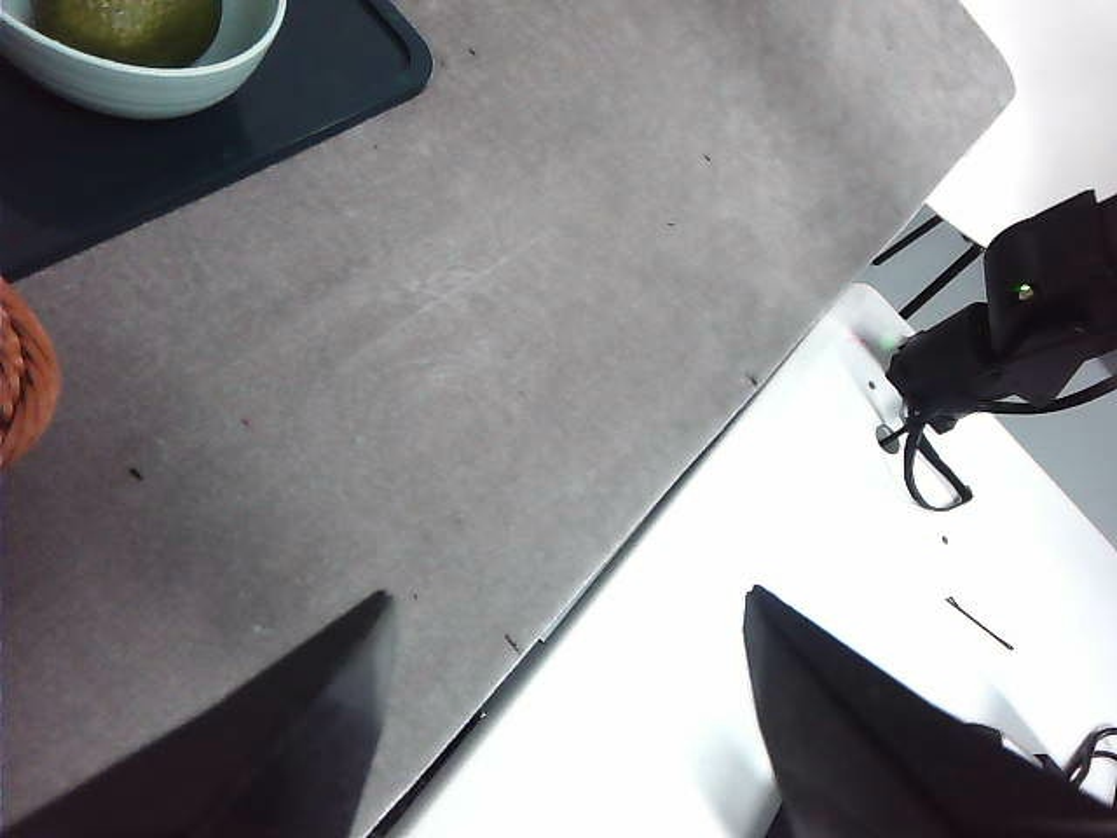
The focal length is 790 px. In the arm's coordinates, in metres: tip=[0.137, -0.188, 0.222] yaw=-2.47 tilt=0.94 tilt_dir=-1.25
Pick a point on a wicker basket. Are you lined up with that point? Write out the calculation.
Wicker basket: pixel (28, 365)
Going straight down, the gripper lands at: (333, 755)
Error right in the picture ≈ -0.113 m
Error up in the picture ≈ 0.092 m
Picture right, in the arm's axes = (cos(yaw), sin(yaw)) = (cos(-2.47), sin(-2.47)) = (-0.783, -0.622)
Picture up, in the arm's axes = (-sin(yaw), cos(yaw)) = (0.622, -0.783)
Move = error right × picture right + error up × picture up = -0.113 × (-0.783, -0.622) + 0.092 × (0.622, -0.783) = (0.146, -0.002) m
Goal = tip + move = (0.137, -0.188) + (0.146, -0.002) = (0.283, -0.190) m
Length of the move = √(0.146² + (-0.002)²) = 0.146 m
Lined up (within 0.02 m)? 0.146 ≥ 0.02, so no
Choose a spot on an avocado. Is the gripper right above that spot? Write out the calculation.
Avocado: pixel (149, 34)
Going straight down, the gripper lands at: (333, 755)
Error right in the picture ≈ -0.121 m
Error up in the picture ≈ 0.264 m
Picture right, in the arm's axes = (cos(yaw), sin(yaw)) = (cos(-2.47), sin(-2.47)) = (-0.783, -0.622)
Picture up, in the arm's axes = (-sin(yaw), cos(yaw)) = (0.622, -0.783)
Move = error right × picture right + error up × picture up = -0.121 × (-0.783, -0.622) + 0.264 × (0.622, -0.783) = (0.259, -0.131) m
Goal = tip + move = (0.137, -0.188) + (0.259, -0.131) = (0.396, -0.319) m
Length of the move = √(0.259² + (-0.131)²) = 0.290 m
Lined up (within 0.02 m)? 0.290 ≥ 0.02, so no
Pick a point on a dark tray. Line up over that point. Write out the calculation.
Dark tray: pixel (88, 175)
Going straight down, the gripper lands at: (333, 755)
Error right in the picture ≈ -0.130 m
Error up in the picture ≈ 0.208 m
Picture right, in the arm's axes = (cos(yaw), sin(yaw)) = (cos(-2.47), sin(-2.47)) = (-0.783, -0.622)
Picture up, in the arm's axes = (-sin(yaw), cos(yaw)) = (0.622, -0.783)
Move = error right × picture right + error up × picture up = -0.130 × (-0.783, -0.622) + 0.208 × (0.622, -0.783) = (0.231, -0.082) m
Goal = tip + move = (0.137, -0.188) + (0.231, -0.082) = (0.368, -0.270) m
Length of the move = √(0.231² + (-0.082)²) = 0.245 m
Lined up already (within 0.02 m)? 0.245 ≥ 0.02, so no
